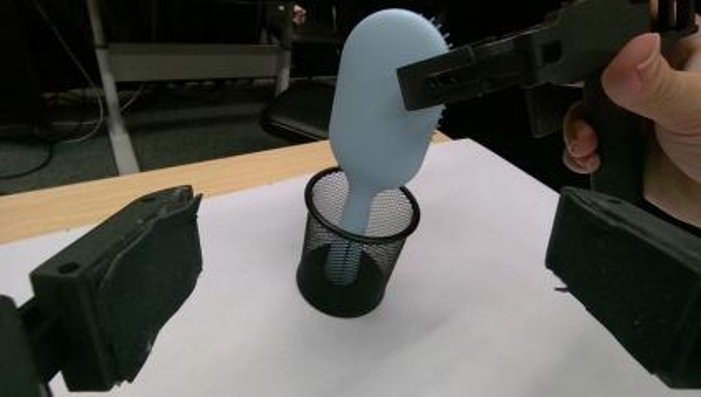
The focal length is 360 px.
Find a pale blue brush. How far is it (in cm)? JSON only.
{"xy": [381, 134], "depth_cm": 22.8}
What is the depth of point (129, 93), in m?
1.770
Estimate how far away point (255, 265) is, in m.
0.331
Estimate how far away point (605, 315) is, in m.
0.077
